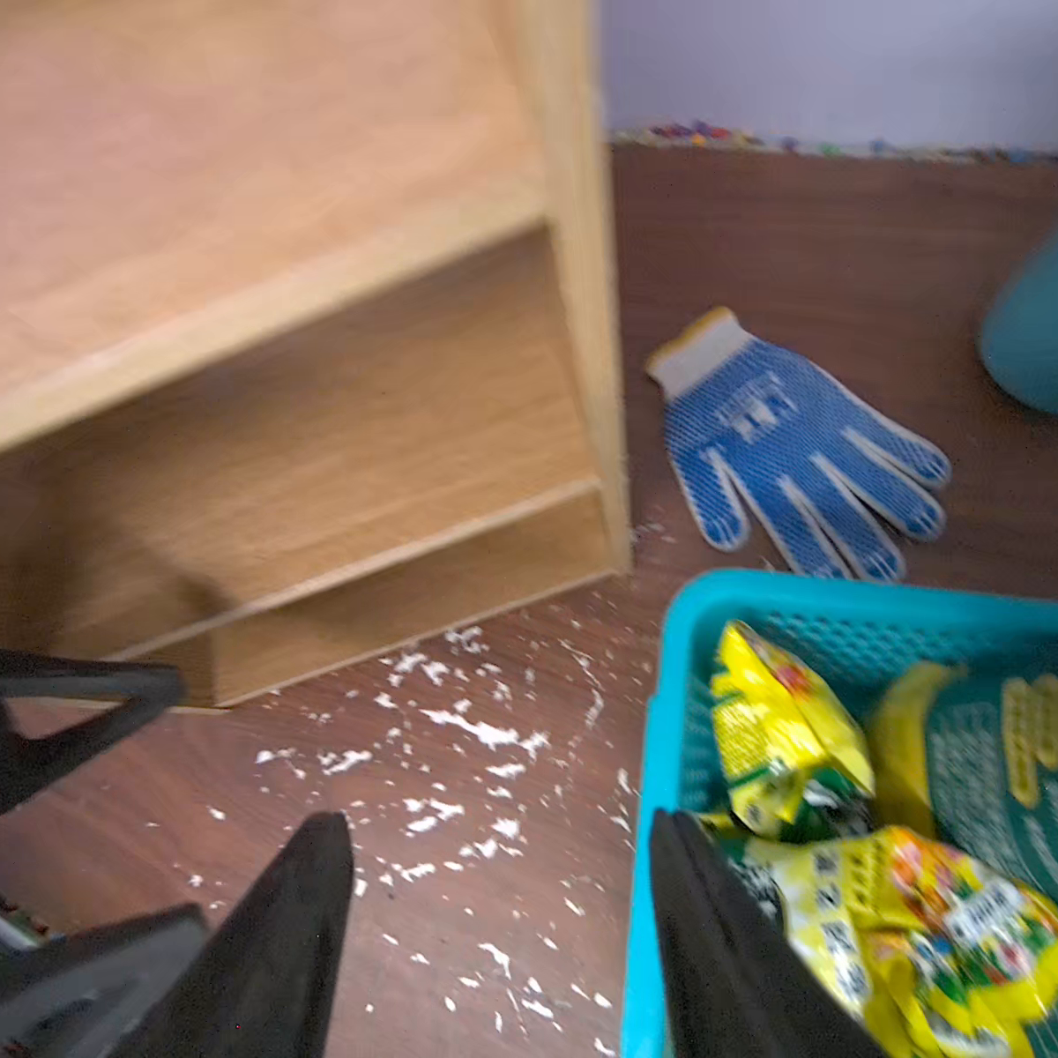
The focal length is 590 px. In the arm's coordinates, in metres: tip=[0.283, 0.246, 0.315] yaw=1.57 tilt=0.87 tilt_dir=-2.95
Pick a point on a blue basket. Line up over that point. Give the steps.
Blue basket: at (860, 629)
Going straight down, the gripper lands at: (597, 798)
Offset right in the image ≈ 0.136 m
Offset up in the image ≈ 0.075 m
Image right, in the arm's axes = (cos(yaw), sin(yaw)) = (cos(1.57), sin(1.57)) = (0.001, 1.000)
Image up, in the arm's axes = (-sin(yaw), cos(yaw)) = (-1.000, 0.001)
Move = offset right * image right + offset up * image up = 0.136 * (0.001, 1.000) + 0.075 * (-1.000, 0.001) = (-0.075, 0.136) m
Target = tip + move = (0.283, 0.246) + (-0.075, 0.136) = (0.208, 0.382) m
Length of the move = sqrt((-0.075)^2 + 0.136^2) = 0.155 m
Lined up already (within 0.02 m)? 0.155 >= 0.02, so no
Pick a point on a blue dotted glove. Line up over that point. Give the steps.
Blue dotted glove: at (772, 435)
Going straight down, the gripper lands at: (597, 798)
Offset right in the image ≈ 0.134 m
Offset up in the image ≈ 0.219 m
Image right, in the arm's axes = (cos(yaw), sin(yaw)) = (cos(1.57), sin(1.57)) = (0.001, 1.000)
Image up, in the arm's axes = (-sin(yaw), cos(yaw)) = (-1.000, 0.001)
Move = offset right * image right + offset up * image up = 0.134 * (0.001, 1.000) + 0.219 * (-1.000, 0.001) = (-0.219, 0.134) m
Target = tip + move = (0.283, 0.246) + (-0.219, 0.134) = (0.064, 0.380) m
Length of the move = sqrt((-0.219)^2 + 0.134^2) = 0.257 m
Lined up already (within 0.02 m)? 0.257 >= 0.02, so no
